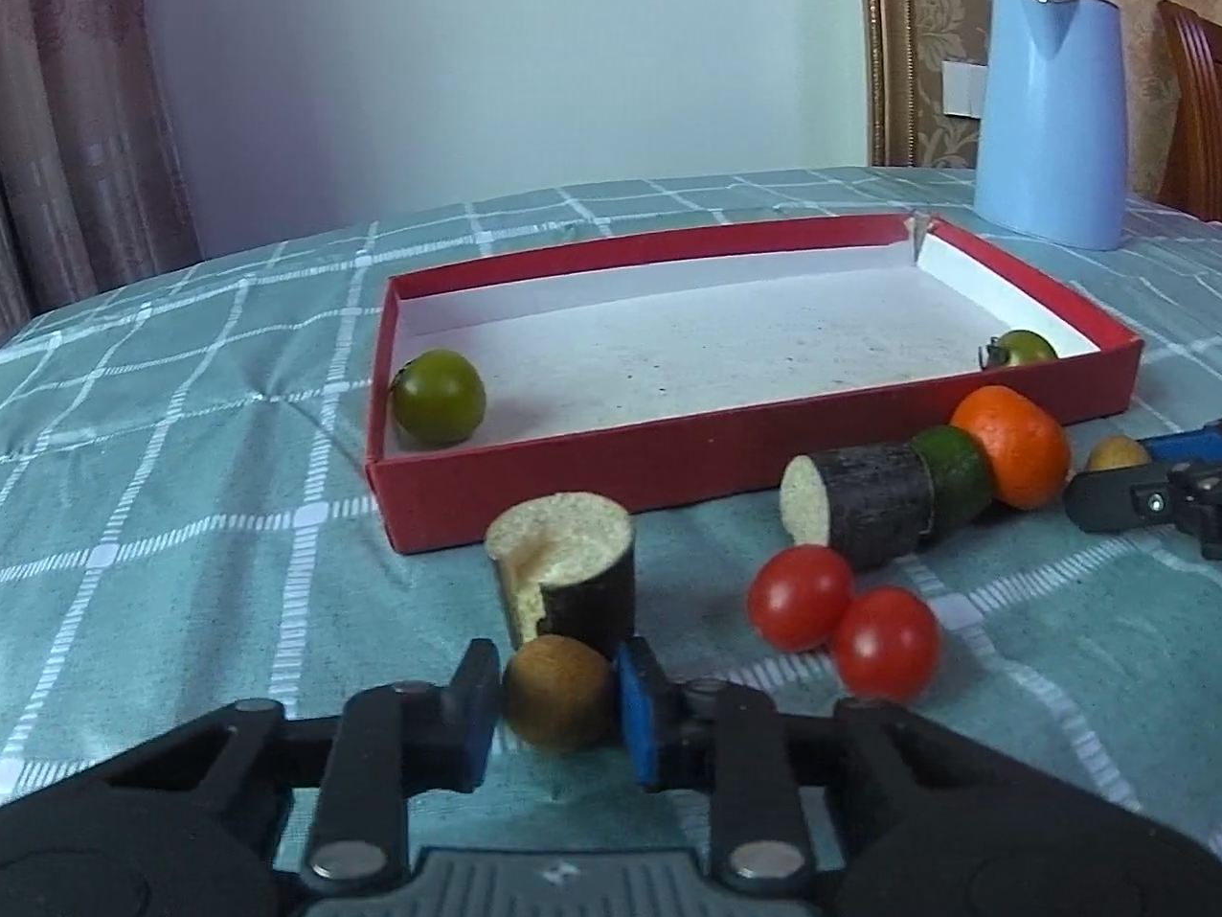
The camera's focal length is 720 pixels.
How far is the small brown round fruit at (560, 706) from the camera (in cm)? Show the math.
True span ≈ 2.5 cm
Opposite edges: (560, 635), (560, 753)
Span in the image = 753 - 635 = 118 px
Distance from the camera = focal length * true span / span in the image = 720 * 2.5 / 118 = 15.3 cm
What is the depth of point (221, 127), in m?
1.100
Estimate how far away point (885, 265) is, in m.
0.392
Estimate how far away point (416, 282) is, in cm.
35.7
